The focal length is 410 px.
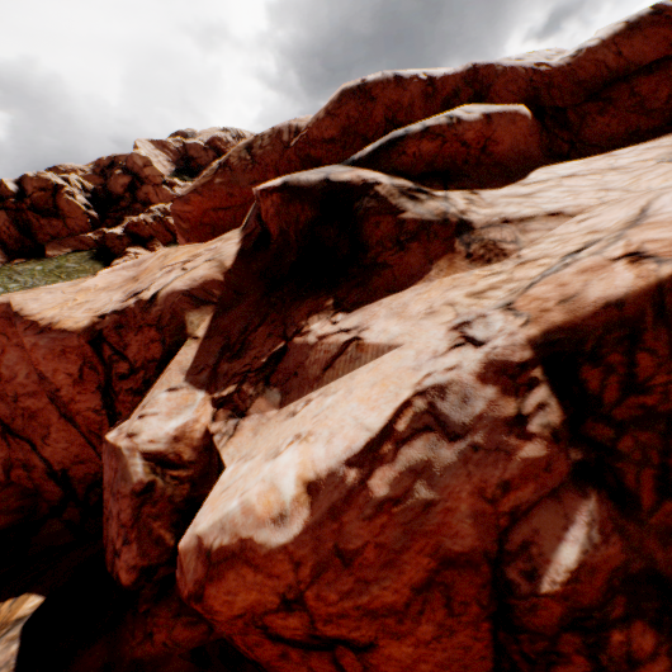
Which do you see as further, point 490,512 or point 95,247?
point 95,247

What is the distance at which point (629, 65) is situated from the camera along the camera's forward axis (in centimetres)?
1578

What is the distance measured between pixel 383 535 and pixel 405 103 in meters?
17.7

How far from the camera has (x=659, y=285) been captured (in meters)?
5.61

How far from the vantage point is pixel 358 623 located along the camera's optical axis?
588cm

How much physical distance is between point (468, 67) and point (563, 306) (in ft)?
51.0

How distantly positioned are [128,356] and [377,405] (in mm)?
11719

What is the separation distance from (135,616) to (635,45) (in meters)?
25.5

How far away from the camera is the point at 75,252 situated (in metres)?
60.0

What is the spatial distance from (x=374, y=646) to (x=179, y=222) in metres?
24.7

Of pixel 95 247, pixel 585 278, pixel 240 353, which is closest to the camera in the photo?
pixel 585 278

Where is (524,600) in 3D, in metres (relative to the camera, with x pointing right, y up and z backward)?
(2.35, -3.29, -4.98)

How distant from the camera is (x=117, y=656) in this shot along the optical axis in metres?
9.42

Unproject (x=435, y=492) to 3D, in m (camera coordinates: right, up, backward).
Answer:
(1.38, -2.15, -5.56)

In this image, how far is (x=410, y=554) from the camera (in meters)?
5.67

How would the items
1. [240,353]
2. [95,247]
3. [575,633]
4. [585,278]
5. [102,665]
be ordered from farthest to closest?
[95,247]
[240,353]
[102,665]
[585,278]
[575,633]

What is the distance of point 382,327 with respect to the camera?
9.74 m

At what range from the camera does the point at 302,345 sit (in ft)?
37.4

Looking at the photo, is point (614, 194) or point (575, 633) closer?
point (575, 633)

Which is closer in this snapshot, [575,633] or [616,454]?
[575,633]

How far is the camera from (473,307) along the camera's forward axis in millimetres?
8515

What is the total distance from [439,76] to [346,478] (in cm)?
1820

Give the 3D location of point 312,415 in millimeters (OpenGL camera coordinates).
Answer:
(-473, -1645, -8531)
